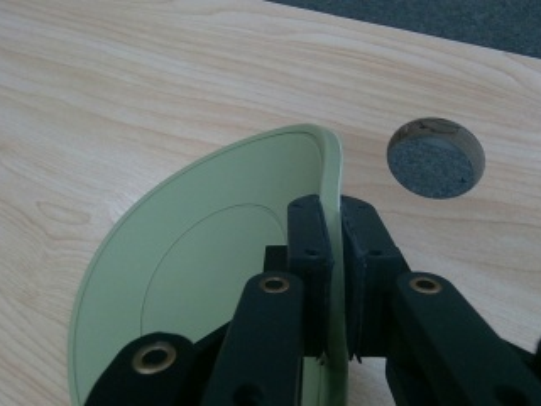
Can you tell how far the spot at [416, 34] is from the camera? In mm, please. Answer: Somewhere near 224 mm.
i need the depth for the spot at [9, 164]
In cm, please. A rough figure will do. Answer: Looks like 23 cm.
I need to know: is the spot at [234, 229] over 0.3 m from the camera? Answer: No
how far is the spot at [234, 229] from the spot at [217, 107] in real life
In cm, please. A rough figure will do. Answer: The distance is about 10 cm.
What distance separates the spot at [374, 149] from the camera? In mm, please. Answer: Somewhere near 195 mm.
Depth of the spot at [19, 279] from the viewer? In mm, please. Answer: Depth: 198 mm.
